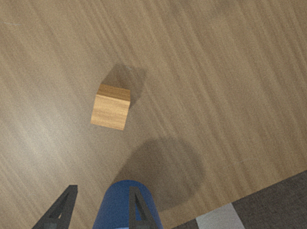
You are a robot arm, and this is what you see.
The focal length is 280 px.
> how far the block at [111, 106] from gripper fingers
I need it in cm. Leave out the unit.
10.2
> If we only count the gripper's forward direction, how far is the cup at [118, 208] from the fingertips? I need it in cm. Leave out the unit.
8.5
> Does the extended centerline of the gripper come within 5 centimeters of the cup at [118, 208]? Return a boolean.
false
